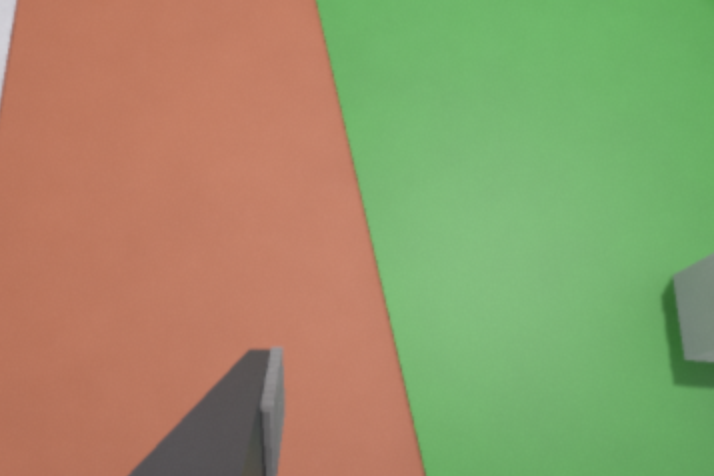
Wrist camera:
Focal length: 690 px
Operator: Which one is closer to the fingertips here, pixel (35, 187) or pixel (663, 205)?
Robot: pixel (663, 205)
